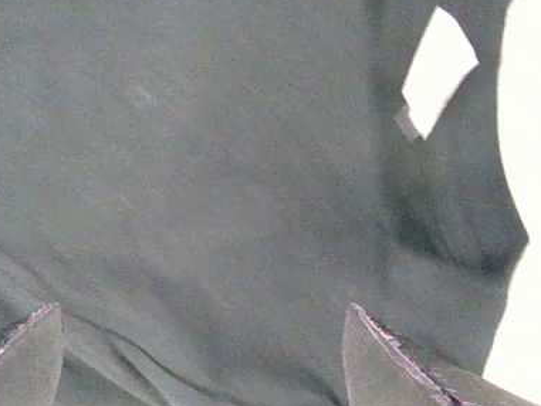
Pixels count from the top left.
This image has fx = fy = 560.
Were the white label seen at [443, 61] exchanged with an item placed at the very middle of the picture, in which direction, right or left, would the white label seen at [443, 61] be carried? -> Left
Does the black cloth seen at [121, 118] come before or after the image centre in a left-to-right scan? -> Before
